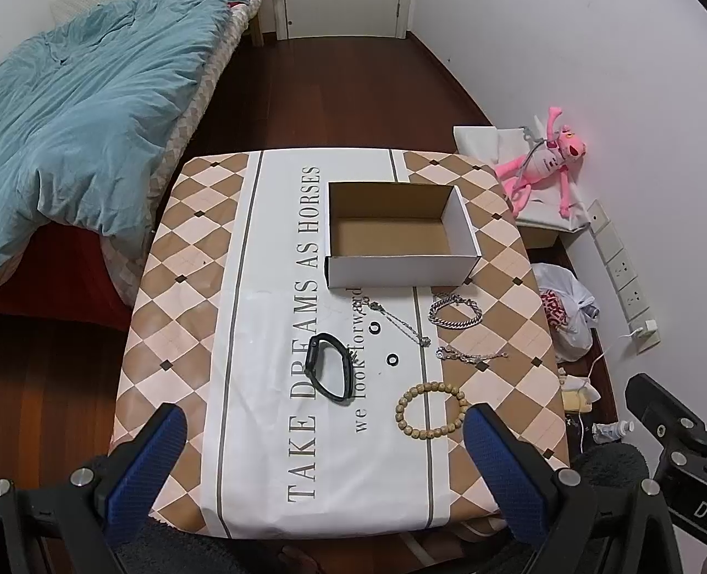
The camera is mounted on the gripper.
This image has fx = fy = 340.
- Could you estimate how far the spot at pixel (353,552) is from the camera? Answer in a sentence.
- The camera's distance to the spot at pixel (353,552) comes out to 589 mm.
- I want to know how far the spot at pixel (427,66) is from the camera. Answer in a sentence.
- The spot at pixel (427,66) lies at roughly 1785 mm from the camera.
- Now find how far the spot at pixel (427,66) is from the spot at pixel (231,273). Answer in a sentence.
- The Euclidean distance from the spot at pixel (231,273) to the spot at pixel (427,66) measures 2052 mm.
- Could you estimate how much farther the spot at pixel (389,54) is from the camera than the spot at pixel (358,210)? Answer in a sentence.
- The spot at pixel (389,54) is farther from the camera than the spot at pixel (358,210) by 1375 mm.
- Does the spot at pixel (488,237) lie beyond 1200 mm of the camera? Write 1 for yes and 0 for no.
- 0
